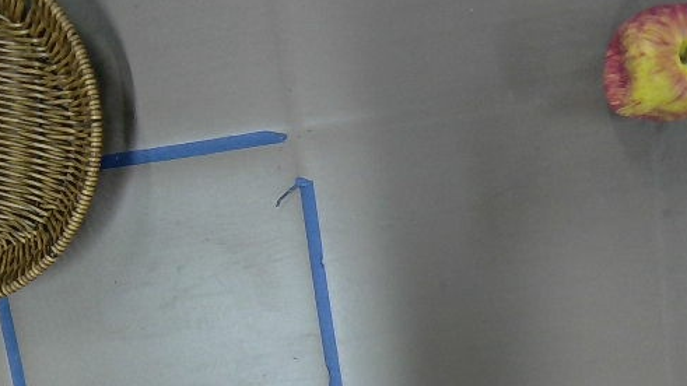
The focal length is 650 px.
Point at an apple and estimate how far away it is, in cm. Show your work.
Position in the image: (672, 58)
Edges: (666, 121), (676, 4)
Apparent span = √((676 - 666)² + (121 - 4)²) = 117 px
Actual span ≈ 6.6 cm
Depth = focal length · actual span / apparent span = 650 · 6.6 / 117 = 36.7 cm
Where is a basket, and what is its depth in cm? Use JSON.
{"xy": [0, 87], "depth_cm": 45.7}
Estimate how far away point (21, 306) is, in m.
0.486
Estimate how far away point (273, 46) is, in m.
0.444
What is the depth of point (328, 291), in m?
0.471
